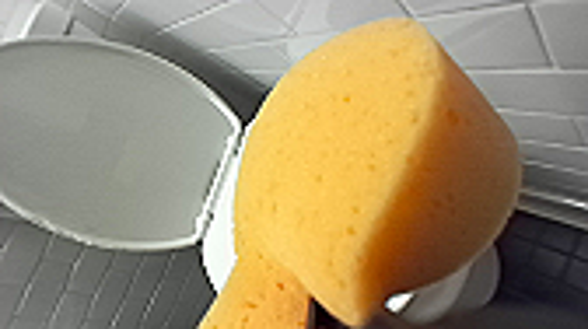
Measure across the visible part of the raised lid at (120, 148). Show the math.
True size ~ 37.2 cm
Opposite edges: (120, 47), (120, 246)
Apparent size = 246 - 47 = 199 px
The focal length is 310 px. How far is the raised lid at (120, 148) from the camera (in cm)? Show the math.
Depth = focal length * true size / apparent size = 310 * 37.2 / 199 = 57.9 cm
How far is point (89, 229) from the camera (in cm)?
55.2
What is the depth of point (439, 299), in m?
0.307
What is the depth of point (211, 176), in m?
0.652
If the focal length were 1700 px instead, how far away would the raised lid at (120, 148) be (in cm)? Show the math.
Depth = focal length * true size / apparent size = 1700 * 37.2 / 199 = 317.8 cm
